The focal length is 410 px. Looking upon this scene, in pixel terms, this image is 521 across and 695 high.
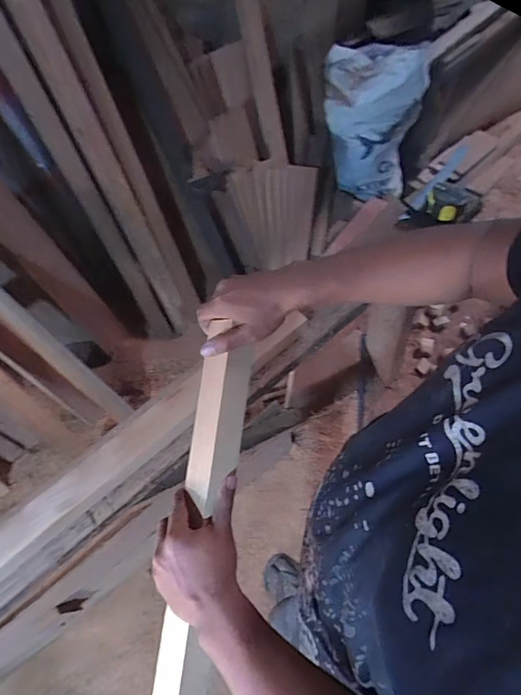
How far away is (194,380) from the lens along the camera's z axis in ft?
2.326

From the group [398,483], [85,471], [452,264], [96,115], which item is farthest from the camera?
[96,115]

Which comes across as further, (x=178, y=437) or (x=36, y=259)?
(x=36, y=259)

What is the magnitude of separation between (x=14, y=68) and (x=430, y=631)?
1.168 metres

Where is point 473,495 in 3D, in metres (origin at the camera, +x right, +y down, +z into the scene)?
(0.120, 0.083, 0.231)

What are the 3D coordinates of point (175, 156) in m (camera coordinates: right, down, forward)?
(-0.238, -0.535, 1.151)

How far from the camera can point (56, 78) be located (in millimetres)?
910

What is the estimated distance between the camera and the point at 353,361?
4.150 feet

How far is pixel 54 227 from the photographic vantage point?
116.9 centimetres

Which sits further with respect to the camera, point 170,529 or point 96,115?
point 96,115

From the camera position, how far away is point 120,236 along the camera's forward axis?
1257 mm

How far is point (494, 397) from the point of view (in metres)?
0.259

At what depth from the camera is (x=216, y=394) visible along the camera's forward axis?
0.531 meters

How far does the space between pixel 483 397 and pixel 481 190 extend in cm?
171.5

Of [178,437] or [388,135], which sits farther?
[388,135]

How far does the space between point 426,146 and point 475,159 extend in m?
0.276

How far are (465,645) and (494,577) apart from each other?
33 millimetres

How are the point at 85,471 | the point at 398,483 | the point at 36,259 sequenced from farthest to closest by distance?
the point at 36,259 > the point at 85,471 > the point at 398,483

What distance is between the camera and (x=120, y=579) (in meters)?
1.162

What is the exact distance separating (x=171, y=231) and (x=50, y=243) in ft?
1.163

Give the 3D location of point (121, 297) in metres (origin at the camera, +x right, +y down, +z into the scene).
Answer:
(-0.462, -0.165, 1.367)

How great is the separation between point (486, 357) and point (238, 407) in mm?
319

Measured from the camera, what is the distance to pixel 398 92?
1.150 m
